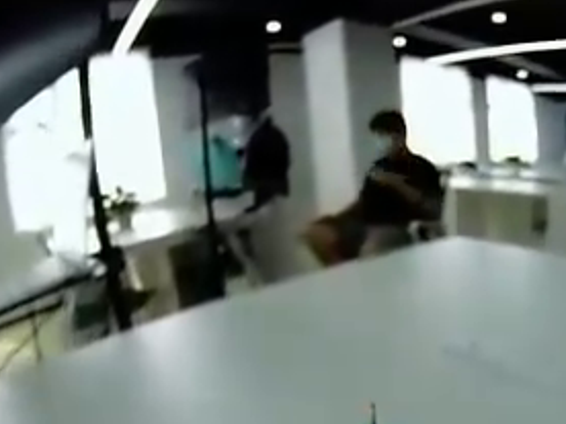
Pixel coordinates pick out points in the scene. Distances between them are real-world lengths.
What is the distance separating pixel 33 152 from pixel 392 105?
3.435m

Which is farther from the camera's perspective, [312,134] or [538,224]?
[312,134]

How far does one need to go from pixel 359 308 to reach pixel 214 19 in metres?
3.982

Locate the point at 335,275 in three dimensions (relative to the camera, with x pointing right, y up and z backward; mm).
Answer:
(109, -133, -898)

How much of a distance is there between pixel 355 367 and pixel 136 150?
409.3cm

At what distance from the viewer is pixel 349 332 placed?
1.920 ft

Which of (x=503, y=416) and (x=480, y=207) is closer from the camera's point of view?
(x=503, y=416)

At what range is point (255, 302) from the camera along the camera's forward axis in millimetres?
793

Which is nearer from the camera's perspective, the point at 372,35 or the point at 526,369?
the point at 526,369

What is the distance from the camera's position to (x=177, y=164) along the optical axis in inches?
172.89

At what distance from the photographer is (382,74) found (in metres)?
4.030

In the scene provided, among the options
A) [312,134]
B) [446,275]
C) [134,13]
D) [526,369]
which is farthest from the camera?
[312,134]

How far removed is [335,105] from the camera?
399.0 centimetres

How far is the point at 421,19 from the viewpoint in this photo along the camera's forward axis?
3.930 metres

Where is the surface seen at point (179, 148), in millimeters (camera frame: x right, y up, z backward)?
(-1070, 693, -4404)

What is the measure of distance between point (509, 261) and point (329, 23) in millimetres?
3644

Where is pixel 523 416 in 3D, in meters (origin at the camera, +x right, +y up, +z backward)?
(0.225, -0.184, -0.326)

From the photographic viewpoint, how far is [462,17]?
4130 mm

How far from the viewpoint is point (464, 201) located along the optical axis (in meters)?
3.090

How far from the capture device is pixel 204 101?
1.902 meters

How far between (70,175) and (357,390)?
0.793 metres

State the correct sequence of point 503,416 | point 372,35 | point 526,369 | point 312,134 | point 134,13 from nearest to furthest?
point 503,416, point 526,369, point 134,13, point 372,35, point 312,134

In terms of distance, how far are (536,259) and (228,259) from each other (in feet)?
5.812
